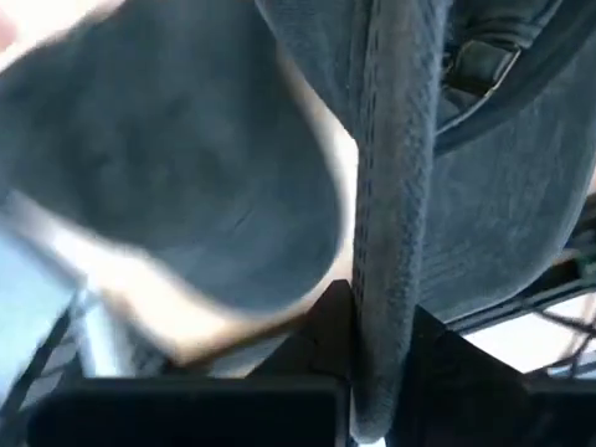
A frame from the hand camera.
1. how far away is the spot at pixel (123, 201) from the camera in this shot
24.1 centimeters
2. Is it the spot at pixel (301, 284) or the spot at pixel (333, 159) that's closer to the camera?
the spot at pixel (333, 159)
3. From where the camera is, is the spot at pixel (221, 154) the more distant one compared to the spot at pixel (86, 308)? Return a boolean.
false
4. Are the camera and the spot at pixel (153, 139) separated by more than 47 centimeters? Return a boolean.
false
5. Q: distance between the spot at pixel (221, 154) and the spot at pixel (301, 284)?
12.8 centimeters
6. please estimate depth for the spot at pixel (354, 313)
8.1 centimeters
